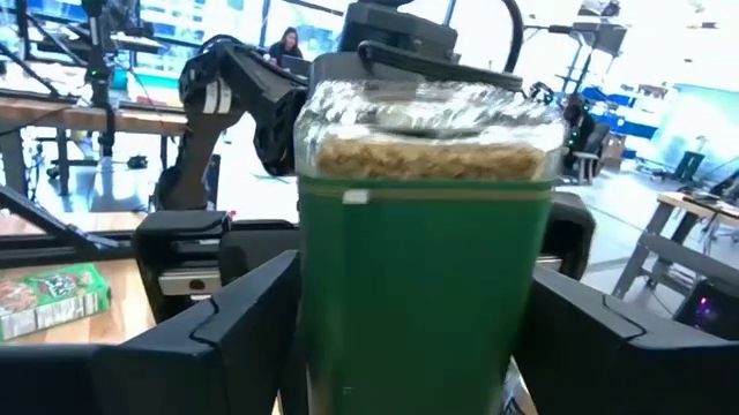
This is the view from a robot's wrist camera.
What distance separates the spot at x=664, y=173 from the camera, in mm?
4590 millimetres.
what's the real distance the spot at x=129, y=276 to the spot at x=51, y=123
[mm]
1101 millimetres.
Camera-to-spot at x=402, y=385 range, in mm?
77 millimetres.
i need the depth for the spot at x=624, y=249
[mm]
3701 millimetres.
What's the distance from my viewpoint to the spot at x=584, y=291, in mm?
77 millimetres.
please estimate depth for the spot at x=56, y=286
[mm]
509 millimetres.
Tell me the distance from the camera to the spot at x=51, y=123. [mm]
1331 millimetres.
